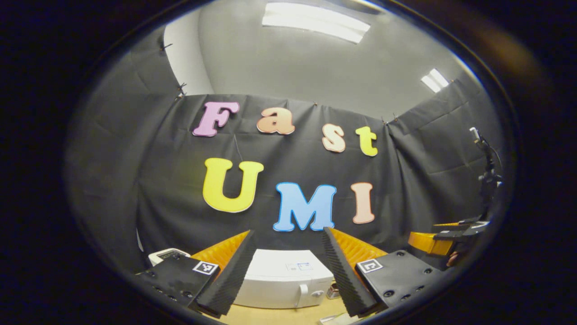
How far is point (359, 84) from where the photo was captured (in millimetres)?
1720

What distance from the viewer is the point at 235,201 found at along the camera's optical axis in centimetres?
69.6

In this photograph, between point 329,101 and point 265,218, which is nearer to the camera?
point 265,218

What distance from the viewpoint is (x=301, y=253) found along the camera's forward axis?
55.0 cm

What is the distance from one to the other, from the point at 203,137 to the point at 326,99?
2148 mm

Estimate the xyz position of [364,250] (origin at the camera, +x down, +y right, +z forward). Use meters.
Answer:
(0.078, 0.061, 0.085)

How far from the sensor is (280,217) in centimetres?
72.6

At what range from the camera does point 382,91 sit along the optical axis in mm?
1694

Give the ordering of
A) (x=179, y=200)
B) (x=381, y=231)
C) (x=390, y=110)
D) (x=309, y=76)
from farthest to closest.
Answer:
1. (x=390, y=110)
2. (x=309, y=76)
3. (x=381, y=231)
4. (x=179, y=200)

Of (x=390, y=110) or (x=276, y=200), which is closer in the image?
(x=276, y=200)

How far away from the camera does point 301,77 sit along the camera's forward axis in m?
1.823

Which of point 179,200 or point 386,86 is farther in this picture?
point 386,86

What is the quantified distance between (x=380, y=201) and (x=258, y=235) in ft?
2.727

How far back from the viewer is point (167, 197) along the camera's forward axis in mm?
595

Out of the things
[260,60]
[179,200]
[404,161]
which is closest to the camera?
[179,200]

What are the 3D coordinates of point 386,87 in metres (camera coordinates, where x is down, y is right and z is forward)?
(-1.426, 1.572, 1.591)

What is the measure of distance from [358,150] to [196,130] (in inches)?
45.36

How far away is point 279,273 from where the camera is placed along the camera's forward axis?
1.156 feet

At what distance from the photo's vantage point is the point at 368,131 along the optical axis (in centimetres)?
105.0

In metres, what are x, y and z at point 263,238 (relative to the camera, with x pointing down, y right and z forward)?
(0.443, -0.134, 0.670)

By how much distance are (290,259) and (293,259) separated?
1.2 centimetres

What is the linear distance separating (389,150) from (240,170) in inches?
45.47

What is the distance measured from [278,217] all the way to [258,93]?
2.351 meters
